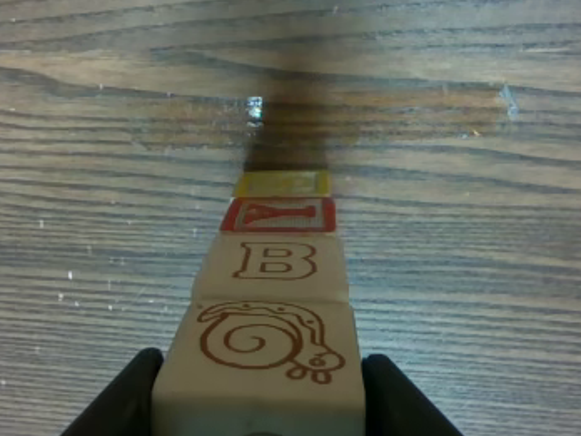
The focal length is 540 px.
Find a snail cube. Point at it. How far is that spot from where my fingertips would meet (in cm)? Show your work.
Where the fingertips would meet: at (276, 380), depth ≈ 9.5 cm
Snail cube: at (257, 391), depth ≈ 7.5 cm
Forward = object depth − fingertip depth = 7.5 − 9.5 = -2.0 cm
Right of the fingertips ≈ -0.2 cm
Down from the fingertips ≈ -0.6 cm
Total distance = √(forward² + right² + down²) = √((-2.0)² + (-0.2)² + (-0.6)²) = 2.1 cm
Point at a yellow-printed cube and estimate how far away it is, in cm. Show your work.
Position in the image: (261, 184)
Opposite edges: (237, 183), (329, 183)
Size in the image = 329 − 237 = 92 px
Real size ≈ 3.0 cm
Depth = focal length × real size ÷ size in the image = 540 × 3.0 ÷ 92 = 17.6 cm
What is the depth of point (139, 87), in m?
0.187
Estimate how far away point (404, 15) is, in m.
0.173
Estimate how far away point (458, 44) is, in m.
0.173
